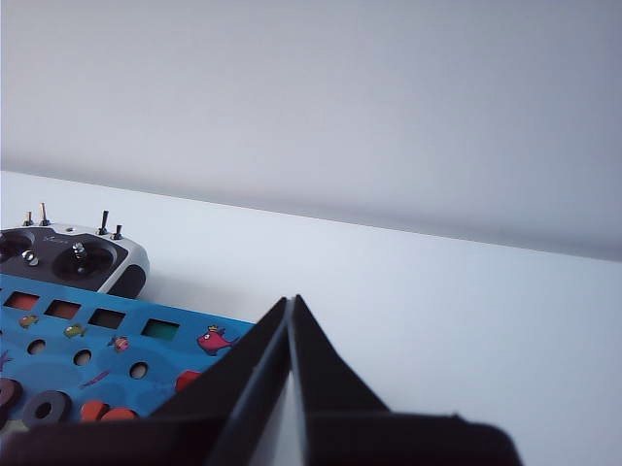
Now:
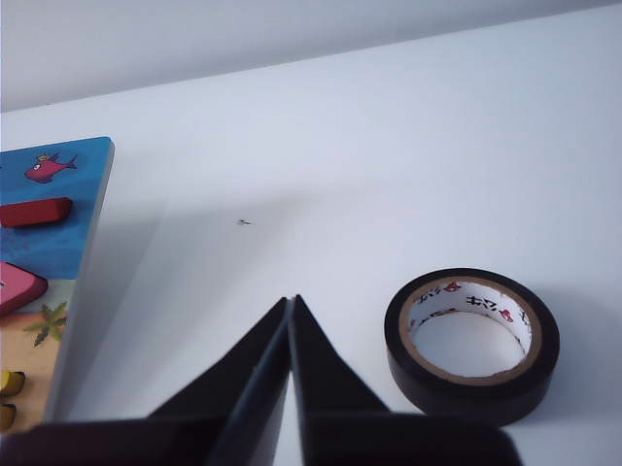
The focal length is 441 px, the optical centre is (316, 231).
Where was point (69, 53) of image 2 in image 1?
[223, 168]
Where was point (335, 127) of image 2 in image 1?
[432, 334]
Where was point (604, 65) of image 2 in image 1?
out of view
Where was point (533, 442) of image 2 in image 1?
out of view
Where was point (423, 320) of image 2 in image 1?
out of view
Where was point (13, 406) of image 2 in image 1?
out of view
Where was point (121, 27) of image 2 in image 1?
[272, 164]
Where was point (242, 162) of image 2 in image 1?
[348, 344]
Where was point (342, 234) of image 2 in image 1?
out of view
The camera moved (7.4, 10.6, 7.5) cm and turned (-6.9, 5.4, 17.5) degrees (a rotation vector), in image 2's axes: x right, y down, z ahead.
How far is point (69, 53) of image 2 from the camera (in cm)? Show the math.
Match in image 1: (223, 168)
Lens distortion: small
With the camera's turn undone = (223, 168) rotated by (6.9, -5.4, -17.5) degrees = (153, 150)
Parallax in y = 150 - 53 = 97 px
Pixels from centre = 150 - 231 = -81 px
Depth = (focal length · move down - pixels from centre · move ahead) / parallax = (441 · 10.6 - (-81) · 7.5) / 97 = (4674.6 - (-607.5)) / 97 = 5282.1 / 97 = 54.5 cm
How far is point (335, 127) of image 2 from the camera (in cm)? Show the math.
Match in image 1: (432, 334)
Lens distortion: small
With the camera's turn undone = (432, 334) rotated by (6.9, -5.4, -17.5) degrees = (404, 247)
Parallax in y = 247 - 127 = 120 px
Pixels from centre = 247 - 231 = 16 px
Depth = (focal length · move down - pixels from centre · move ahead) / parallax = (441 · 10.6 - 16 · 7.5) / 120 = (4674.6 - 120) / 120 = 4554.6 / 120 = 38.0 cm
